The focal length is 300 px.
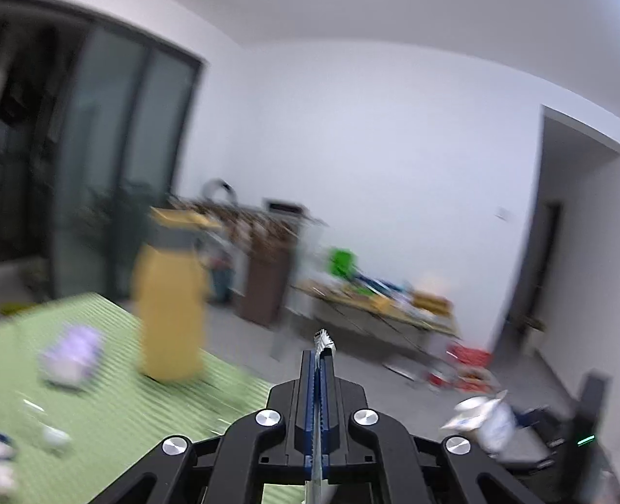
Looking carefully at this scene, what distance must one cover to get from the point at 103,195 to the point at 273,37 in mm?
2172

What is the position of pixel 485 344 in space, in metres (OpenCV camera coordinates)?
(1.463, 0.735, 2.095)

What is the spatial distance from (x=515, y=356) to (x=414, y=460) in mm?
3563

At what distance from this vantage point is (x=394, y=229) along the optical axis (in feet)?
7.593

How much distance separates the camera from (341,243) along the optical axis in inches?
97.56

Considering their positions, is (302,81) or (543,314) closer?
(302,81)

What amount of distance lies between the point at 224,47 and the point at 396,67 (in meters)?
1.694

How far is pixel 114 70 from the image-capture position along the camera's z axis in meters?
1.590

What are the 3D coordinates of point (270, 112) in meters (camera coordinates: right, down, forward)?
(-0.372, -1.333, 2.612)

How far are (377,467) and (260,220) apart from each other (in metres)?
2.315

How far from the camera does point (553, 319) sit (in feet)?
8.396

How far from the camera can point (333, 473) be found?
0.208ft

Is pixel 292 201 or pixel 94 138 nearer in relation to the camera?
pixel 94 138

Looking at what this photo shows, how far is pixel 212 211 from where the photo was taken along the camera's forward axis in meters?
2.455

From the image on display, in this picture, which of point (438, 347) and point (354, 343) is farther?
point (354, 343)

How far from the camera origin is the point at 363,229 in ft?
7.879

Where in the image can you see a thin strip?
(317, 444)

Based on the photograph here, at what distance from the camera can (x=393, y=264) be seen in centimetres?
233.7
